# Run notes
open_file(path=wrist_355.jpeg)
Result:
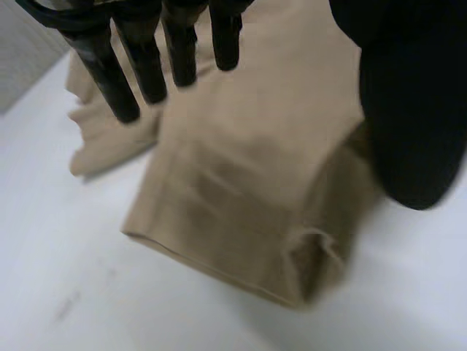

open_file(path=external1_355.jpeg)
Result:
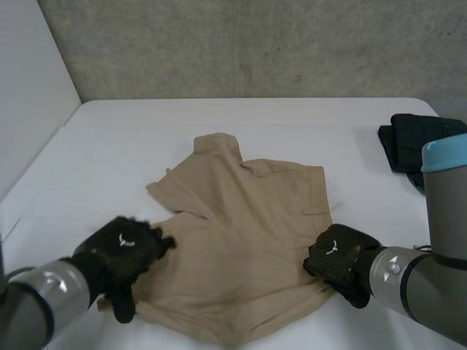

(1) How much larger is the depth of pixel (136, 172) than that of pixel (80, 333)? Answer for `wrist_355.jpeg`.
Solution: 82 mm
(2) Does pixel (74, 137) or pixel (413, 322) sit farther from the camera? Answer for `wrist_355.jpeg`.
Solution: pixel (74, 137)
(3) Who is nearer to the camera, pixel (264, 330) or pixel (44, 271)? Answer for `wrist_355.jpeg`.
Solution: pixel (264, 330)
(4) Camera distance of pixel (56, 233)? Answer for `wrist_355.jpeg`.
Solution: 310 mm
